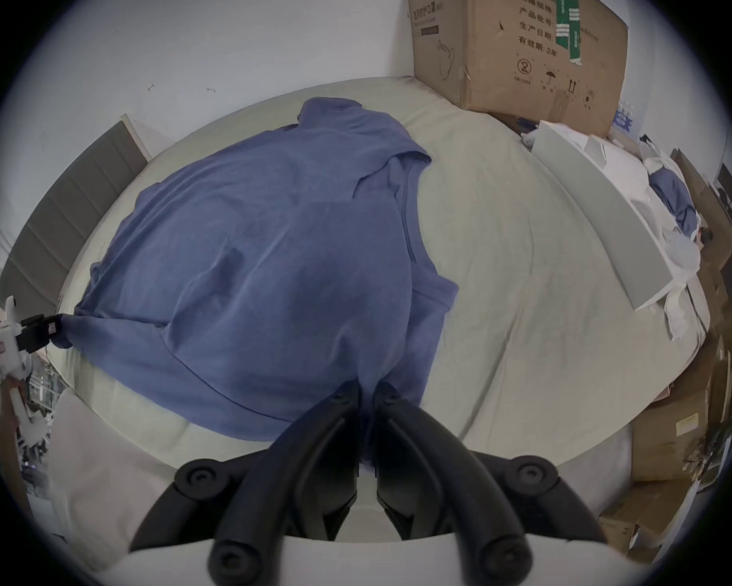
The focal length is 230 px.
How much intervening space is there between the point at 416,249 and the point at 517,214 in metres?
0.122

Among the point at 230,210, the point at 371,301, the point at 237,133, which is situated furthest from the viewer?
the point at 237,133

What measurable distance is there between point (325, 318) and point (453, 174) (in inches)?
8.37

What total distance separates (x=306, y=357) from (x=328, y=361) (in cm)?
1.5

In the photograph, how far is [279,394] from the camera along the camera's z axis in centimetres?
12.9

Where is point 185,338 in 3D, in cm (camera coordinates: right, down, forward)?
(-14.7, 3.8, 14.5)

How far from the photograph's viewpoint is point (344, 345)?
0.136 metres

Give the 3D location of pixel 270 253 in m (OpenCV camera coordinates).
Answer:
(-0.079, -0.033, 0.177)

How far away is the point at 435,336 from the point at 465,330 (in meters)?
0.022

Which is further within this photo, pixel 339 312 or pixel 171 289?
pixel 171 289

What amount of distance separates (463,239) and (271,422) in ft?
0.650

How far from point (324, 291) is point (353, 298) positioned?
0.022 m

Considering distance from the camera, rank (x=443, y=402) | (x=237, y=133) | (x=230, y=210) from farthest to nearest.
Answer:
(x=237, y=133) → (x=230, y=210) → (x=443, y=402)

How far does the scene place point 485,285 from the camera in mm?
155

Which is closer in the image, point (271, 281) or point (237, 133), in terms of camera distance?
point (271, 281)

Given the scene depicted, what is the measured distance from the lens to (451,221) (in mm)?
188

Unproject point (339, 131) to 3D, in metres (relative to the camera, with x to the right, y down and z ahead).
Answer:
(-0.040, -0.248, 0.291)

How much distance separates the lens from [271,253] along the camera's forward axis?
17.6cm

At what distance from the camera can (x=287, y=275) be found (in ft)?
0.537

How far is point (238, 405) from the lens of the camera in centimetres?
12.6

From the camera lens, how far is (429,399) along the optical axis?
0.401 feet

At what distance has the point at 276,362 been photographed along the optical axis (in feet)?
0.447
